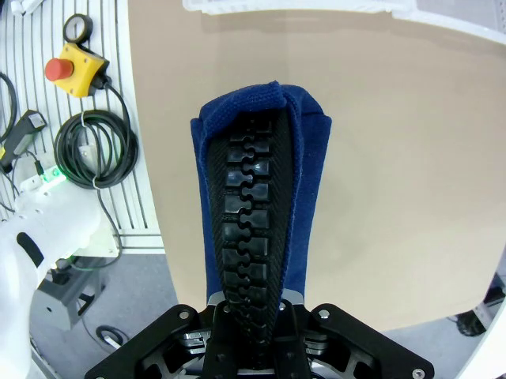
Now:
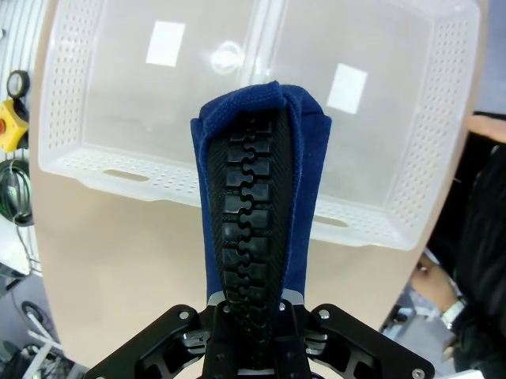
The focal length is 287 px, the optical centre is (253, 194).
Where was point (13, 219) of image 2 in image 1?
[92, 183]
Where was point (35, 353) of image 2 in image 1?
out of view
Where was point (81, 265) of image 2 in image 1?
hidden
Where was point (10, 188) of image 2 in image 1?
[83, 148]
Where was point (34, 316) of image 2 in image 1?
[112, 339]
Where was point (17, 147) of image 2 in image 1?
[88, 91]
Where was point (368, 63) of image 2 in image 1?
out of view
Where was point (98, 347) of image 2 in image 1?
hidden
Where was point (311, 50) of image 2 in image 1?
out of view
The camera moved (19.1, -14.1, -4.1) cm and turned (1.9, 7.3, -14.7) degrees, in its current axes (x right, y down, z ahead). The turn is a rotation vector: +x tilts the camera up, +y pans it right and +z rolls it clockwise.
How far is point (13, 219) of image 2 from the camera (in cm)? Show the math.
In image 1: (92, 183)
Lens distortion: too large to triangulate
Depth ≈ 46.7 cm
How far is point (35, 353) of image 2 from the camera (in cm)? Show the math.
In image 1: out of view, so can't triangulate
Depth ≈ 182.9 cm
